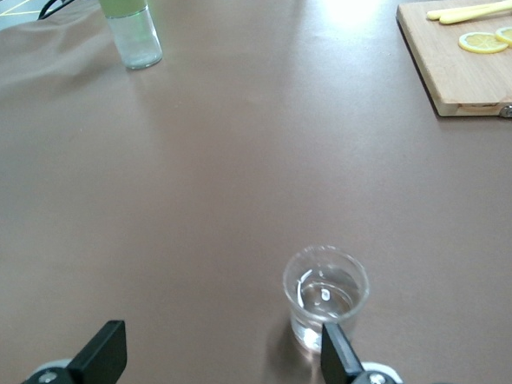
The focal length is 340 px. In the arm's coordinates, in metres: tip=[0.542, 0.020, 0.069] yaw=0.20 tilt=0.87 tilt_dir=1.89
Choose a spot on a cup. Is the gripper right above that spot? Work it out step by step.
Cup: at (326, 286)
Spot straight below the gripper: (248, 375)
Gap right in the image ≈ 0.059 m
Gap up in the image ≈ 0.052 m
Image right, in the arm's axes = (cos(yaw), sin(yaw)) = (cos(0.20), sin(0.20)) = (0.980, 0.199)
Image up, in the arm's axes = (-sin(yaw), cos(yaw)) = (-0.199, 0.980)
Move = gap right * image right + gap up * image up = 0.059 * (0.980, 0.199) + 0.052 * (-0.199, 0.980) = (0.047, 0.063) m
Target = tip + move = (0.542, 0.020) + (0.047, 0.063) = (0.589, 0.083) m
Distance to move = sqrt(0.047^2 + 0.063^2) = 0.079 m
Lined up (within 0.02 m)? 0.079 >= 0.02, so no
